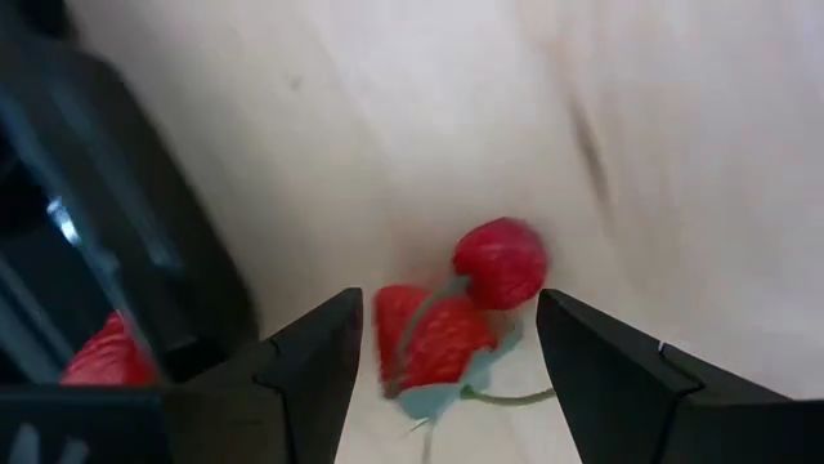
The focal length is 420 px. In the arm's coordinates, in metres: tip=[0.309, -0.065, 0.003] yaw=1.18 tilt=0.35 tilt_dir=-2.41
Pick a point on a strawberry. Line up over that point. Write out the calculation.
Strawberry: pixel (431, 346)
Going straight down, the gripper lands at: (454, 309)
Offset right in the image ≈ -0.001 m
Offset up in the image ≈ -0.003 m
Image right, in the arm's axes = (cos(yaw), sin(yaw)) = (cos(1.18), sin(1.18)) = (0.381, 0.925)
Image up, in the arm's axes = (-sin(yaw), cos(yaw)) = (-0.925, 0.381)
Move = offset right × image right + offset up × image up = -0.001 × (0.381, 0.925) + (-0.003) × (-0.925, 0.381) = (0.002, -0.002) m
Goal = tip + move = (0.309, -0.065) + (0.002, -0.002) = (0.311, -0.067) m
Distance to move = √(0.002² + (-0.002)²) = 0.003 m
Already lined up (within 0.02 m)? 0.003 < 0.02, so yes
